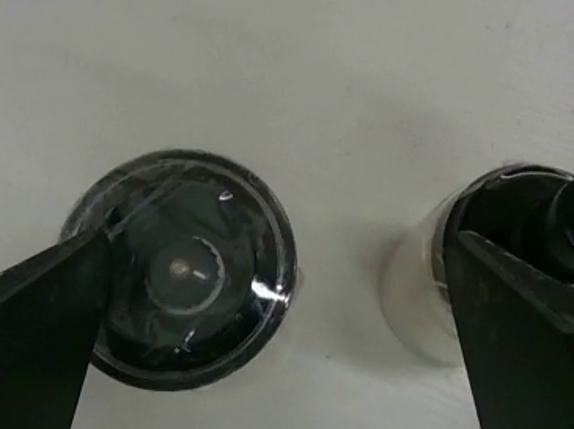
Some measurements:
Along the camera's viewing axis, the spot at pixel (400, 159) is 31 cm out.
The camera sees the spot at pixel (71, 77) at a depth of 31 cm.
Of the two, the spot at pixel (444, 98) and the spot at pixel (470, 340), the one nearest the camera is the spot at pixel (470, 340).
The spot at pixel (140, 214) sits 16 cm from the camera.
The spot at pixel (315, 289) lies at roughly 29 cm from the camera.
